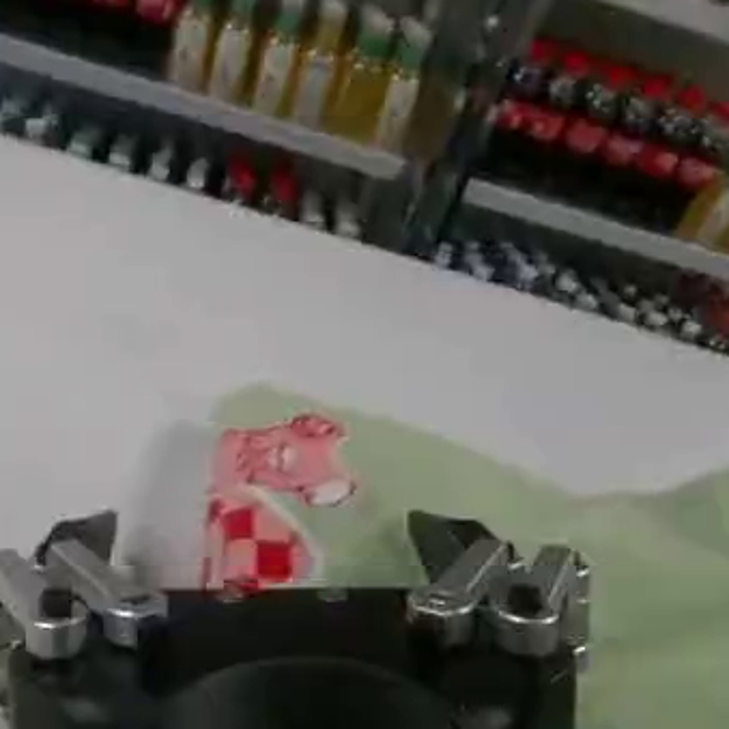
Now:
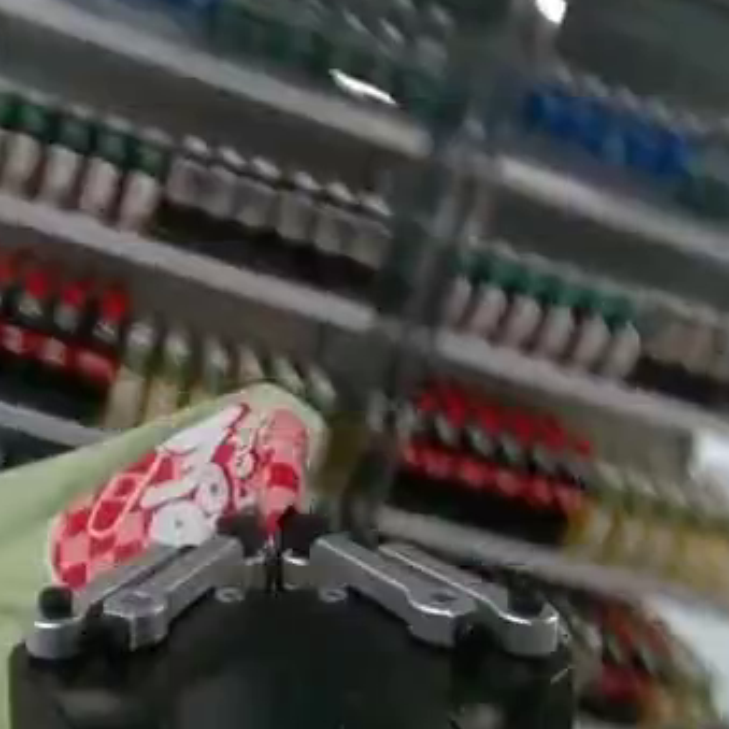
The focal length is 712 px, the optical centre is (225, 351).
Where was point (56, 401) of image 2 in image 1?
[114, 47]
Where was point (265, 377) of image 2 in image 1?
[348, 26]
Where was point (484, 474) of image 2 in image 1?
[599, 139]
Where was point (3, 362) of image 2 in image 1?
[51, 0]
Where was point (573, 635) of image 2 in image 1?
[669, 324]
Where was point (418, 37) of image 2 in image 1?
out of view
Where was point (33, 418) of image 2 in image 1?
[89, 66]
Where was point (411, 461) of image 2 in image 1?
[513, 117]
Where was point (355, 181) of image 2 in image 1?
out of view
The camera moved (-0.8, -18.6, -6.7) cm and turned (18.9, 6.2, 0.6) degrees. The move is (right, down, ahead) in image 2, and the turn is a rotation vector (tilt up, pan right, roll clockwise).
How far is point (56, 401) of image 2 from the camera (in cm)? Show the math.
Match in image 1: (114, 47)
Lens distortion: small
With the camera's turn undone = (114, 47) rotated by (-18.9, -6.2, -0.6) degrees = (43, 296)
Shift in y = 296 - 401 = -105 px
Pixels from centre = 296 - 351 = -55 px
Depth = (focal length * move down - pixels from centre * move ahead) / shift = (712 * (-18.6) - (-55) * (-6.7)) / (-105) = (-13243.2 - 368.5) / (-105) = -13611.7 / (-105) = 129.6 cm
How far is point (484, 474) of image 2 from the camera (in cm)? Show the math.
Match in image 1: (599, 139)
Lens distortion: small
With the camera's turn undone = (599, 139) rotated by (-18.9, -6.2, -0.6) degrees = (492, 381)
Shift in y = 381 - 474 = -93 px
Pixels from centre = 381 - 351 = 30 px
Depth = (focal length * move down - pixels from centre * move ahead) / shift = (712 * (-18.6) - 30 * (-6.7)) / (-93) = (-13243.2 - (-201)) / (-93) = -13042.2 / (-93) = 140.2 cm
